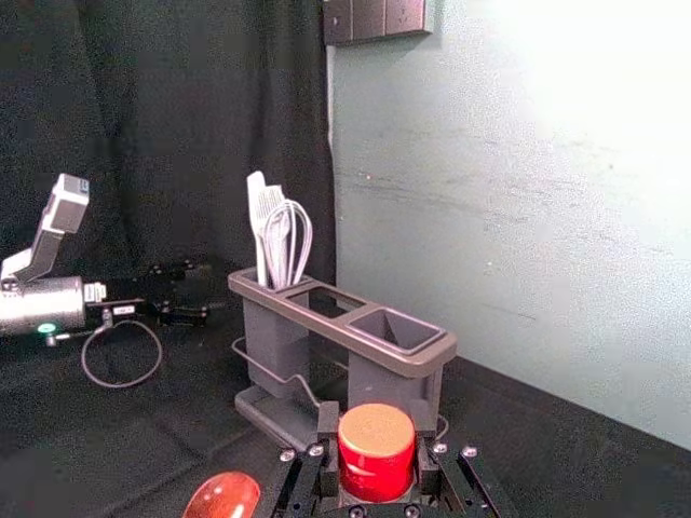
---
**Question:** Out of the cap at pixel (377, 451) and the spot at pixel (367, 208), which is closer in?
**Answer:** The cap at pixel (377, 451)

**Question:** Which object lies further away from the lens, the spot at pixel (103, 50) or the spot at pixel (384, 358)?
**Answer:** The spot at pixel (103, 50)

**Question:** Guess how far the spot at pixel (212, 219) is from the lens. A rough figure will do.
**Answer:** About 101 cm

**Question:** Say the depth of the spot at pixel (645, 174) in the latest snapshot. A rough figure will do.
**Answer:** About 64 cm

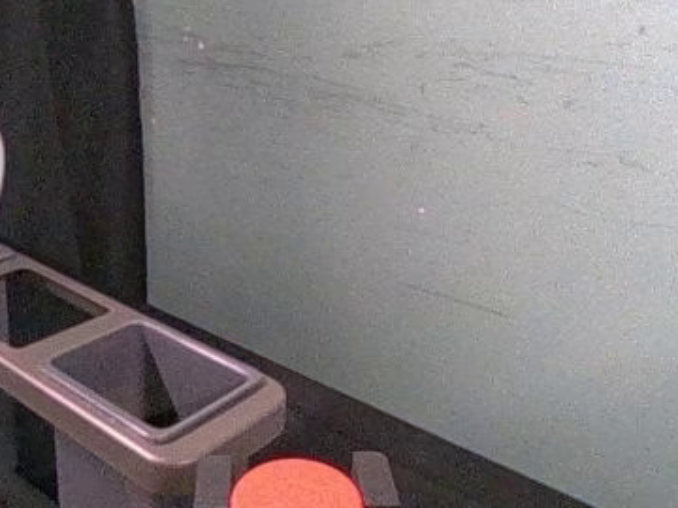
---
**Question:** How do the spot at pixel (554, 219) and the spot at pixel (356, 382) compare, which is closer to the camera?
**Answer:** The spot at pixel (554, 219)

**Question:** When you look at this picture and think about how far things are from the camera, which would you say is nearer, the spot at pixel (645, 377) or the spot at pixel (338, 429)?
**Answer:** The spot at pixel (338, 429)

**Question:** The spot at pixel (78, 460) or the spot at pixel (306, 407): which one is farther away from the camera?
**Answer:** The spot at pixel (306, 407)

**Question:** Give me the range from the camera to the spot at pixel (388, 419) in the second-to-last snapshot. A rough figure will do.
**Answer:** About 14 cm

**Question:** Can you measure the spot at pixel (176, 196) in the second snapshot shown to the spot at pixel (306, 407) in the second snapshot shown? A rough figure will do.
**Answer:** About 55 cm

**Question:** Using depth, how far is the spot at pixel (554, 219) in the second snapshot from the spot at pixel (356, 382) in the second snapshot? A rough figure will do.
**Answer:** About 33 cm

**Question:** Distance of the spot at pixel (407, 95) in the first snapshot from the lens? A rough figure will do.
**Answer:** About 89 cm

